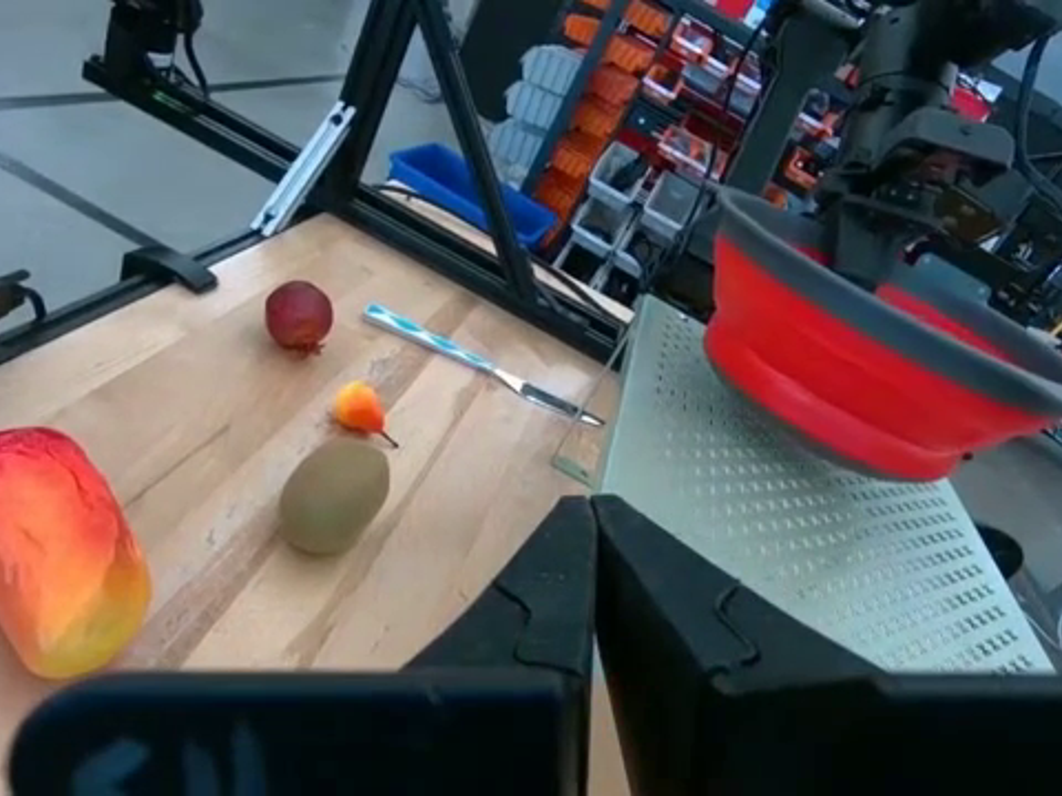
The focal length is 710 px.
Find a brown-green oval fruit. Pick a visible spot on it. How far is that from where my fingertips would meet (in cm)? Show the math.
Where the fingertips would meet: pixel (584, 521), depth ≈ 10.9 cm
Brown-green oval fruit: pixel (339, 485), depth ≈ 37.2 cm
Ahead = object depth − fingertip depth = 37.2 − 10.9 = 26.3 cm
Right of the fingertips ≈ -10.4 cm
Down from the fingertips ≈ 2.6 cm
Total distance = √(ahead² + right² + down²) = √(26.3² + (-10.4)² + 2.6²) = 28.4 cm
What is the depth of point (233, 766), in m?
0.04
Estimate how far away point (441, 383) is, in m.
0.57
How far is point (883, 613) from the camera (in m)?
0.29
